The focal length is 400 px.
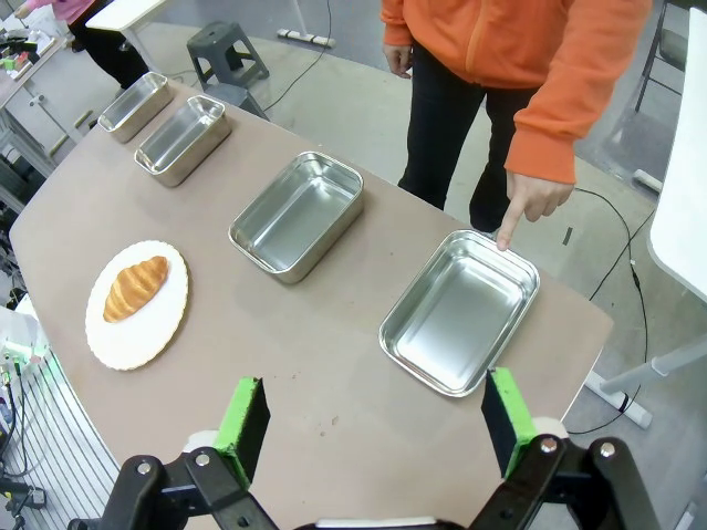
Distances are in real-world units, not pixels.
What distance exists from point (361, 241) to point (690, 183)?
58.3cm

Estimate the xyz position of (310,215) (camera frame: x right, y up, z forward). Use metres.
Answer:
(-0.065, 0.075, 0.596)

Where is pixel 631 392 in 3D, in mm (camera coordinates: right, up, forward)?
(967, -437, 1107)

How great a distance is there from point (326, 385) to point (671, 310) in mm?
1460

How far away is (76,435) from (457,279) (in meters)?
0.818

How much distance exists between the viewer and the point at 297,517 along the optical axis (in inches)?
16.18

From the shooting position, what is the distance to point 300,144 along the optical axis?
0.668 metres

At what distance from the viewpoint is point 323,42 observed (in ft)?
7.460

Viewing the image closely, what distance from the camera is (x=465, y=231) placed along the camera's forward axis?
1.567 feet

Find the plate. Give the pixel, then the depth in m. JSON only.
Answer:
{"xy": [118, 354], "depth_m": 0.542}

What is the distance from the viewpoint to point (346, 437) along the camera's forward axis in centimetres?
44.6

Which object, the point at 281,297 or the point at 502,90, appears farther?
the point at 502,90

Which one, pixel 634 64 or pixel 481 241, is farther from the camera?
pixel 634 64

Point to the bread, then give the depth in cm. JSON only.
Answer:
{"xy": [135, 288], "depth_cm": 55.9}

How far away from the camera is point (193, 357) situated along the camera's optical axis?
53.0 centimetres

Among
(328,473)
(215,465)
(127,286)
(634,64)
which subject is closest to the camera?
(215,465)

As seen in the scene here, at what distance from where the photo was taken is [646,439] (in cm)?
102.0

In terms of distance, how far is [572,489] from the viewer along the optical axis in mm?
85

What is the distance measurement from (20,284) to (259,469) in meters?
2.424
